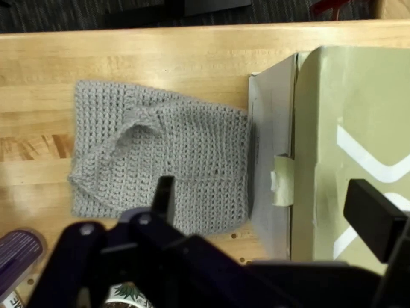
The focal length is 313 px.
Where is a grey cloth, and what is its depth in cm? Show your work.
Pixel: (170, 145)
Edge pixels: (74, 146), (247, 172)
Size in pixels = sqrt((247 - 74)^2 + (172 - 146)^2) = 175 px
True size ≈ 18.1 cm
Distance from the camera = focal length * true size / size in pixels = 313 * 18.1 / 175 = 32.4 cm
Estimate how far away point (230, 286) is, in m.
0.076
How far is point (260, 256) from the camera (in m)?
0.370
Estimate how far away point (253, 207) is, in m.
0.331
